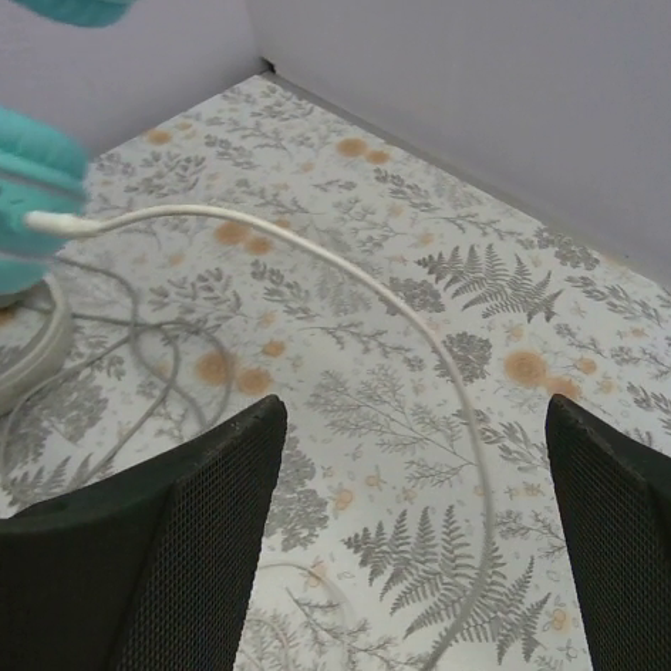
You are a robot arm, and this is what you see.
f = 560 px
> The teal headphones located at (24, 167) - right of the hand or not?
no
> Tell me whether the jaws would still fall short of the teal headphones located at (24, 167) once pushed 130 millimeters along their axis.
no
